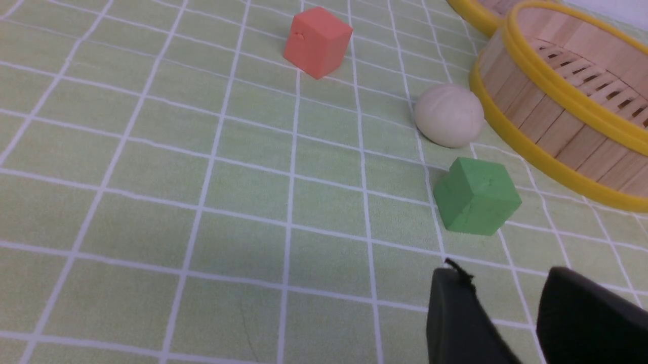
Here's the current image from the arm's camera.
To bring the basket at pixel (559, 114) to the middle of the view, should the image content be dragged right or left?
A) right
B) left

B

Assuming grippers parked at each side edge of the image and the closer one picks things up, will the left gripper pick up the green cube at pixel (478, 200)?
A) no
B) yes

A

